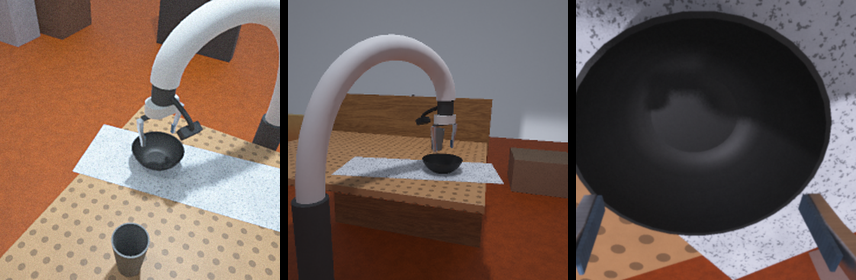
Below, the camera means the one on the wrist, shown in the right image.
Input: I want to know how far the bowl at (697, 123) is from the camera. [cm] Number only.
Output: 19.1
Input: How far is the surface at (774, 204) from me, looking through this camera in cm? Number only.
Output: 18.7
Input: Which sits further from the lens, the surface at (806, 62) or the surface at (747, 211)?
Output: surface at (747, 211)
Input: Distance of the surface at (747, 211) relative to the bowl at (697, 123) in cm? Number only.
Output: 7.5
Input: Would you say the surface at (596, 43) lies more than 30 centimeters from where the camera is?
Output: Nope.
Input: What's the length of the vector from the surface at (635, 51) to the surface at (596, 43) in cm? Number only.
Output: 4.2
Input: Who's farther from the camera here, the surface at (635, 51) or the surface at (833, 15)?
Output: surface at (833, 15)
